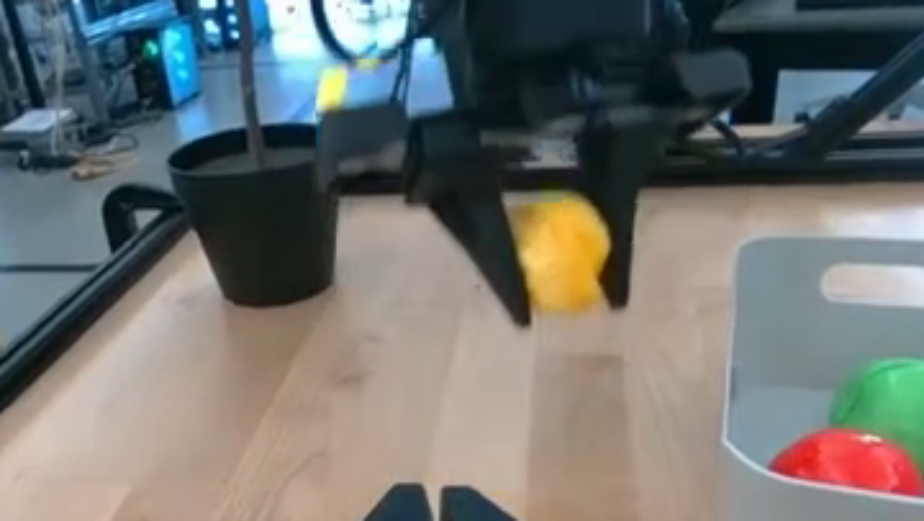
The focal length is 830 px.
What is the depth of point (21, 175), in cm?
417.6
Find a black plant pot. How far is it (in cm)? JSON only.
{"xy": [263, 214], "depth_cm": 51.8}
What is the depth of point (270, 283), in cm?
55.5
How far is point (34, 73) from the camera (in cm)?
470.4
